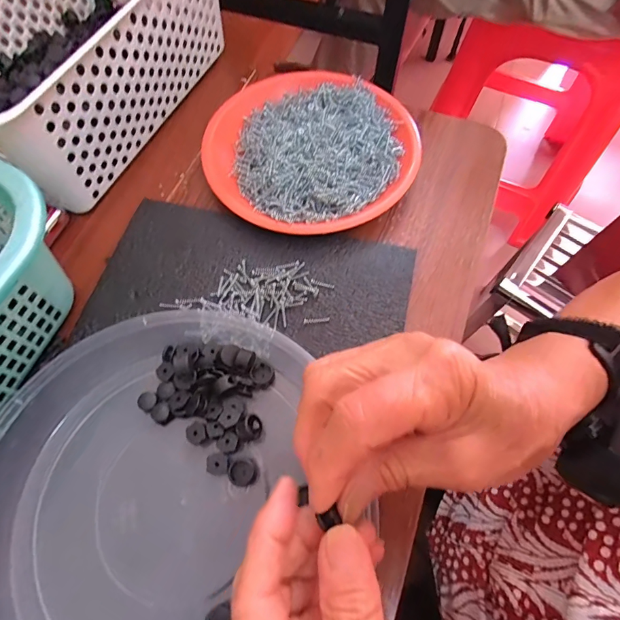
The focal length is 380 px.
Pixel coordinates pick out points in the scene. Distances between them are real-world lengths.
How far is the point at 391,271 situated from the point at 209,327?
15.2cm

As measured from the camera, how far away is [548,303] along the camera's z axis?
55.9 centimetres

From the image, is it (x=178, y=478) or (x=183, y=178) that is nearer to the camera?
(x=178, y=478)

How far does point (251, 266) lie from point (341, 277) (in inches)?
2.95

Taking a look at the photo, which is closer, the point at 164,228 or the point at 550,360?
the point at 550,360

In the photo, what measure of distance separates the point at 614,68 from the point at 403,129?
49.7 centimetres

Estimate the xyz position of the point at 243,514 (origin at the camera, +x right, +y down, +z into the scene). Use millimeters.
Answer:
(-43, 131, 246)

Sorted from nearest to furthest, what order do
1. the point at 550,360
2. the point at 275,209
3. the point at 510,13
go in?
the point at 550,360
the point at 275,209
the point at 510,13

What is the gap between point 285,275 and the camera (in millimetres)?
312

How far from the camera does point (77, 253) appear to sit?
336mm

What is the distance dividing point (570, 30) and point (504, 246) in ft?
1.603

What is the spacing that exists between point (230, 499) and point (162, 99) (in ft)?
1.198

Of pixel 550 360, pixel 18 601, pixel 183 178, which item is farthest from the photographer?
pixel 183 178

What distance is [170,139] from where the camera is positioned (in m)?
0.395

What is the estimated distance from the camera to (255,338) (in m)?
0.288

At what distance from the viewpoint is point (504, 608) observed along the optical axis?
0.248 m

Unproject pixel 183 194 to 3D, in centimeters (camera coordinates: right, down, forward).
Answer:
(-11.9, -10.8, 36.2)

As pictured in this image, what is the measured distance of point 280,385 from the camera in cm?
27.8

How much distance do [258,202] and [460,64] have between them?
0.624 meters

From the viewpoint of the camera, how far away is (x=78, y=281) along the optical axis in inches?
12.68

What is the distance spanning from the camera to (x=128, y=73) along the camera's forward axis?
0.322 meters

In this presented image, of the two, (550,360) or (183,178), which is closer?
(550,360)

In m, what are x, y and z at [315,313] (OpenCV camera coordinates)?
(0.005, 0.003, 0.302)
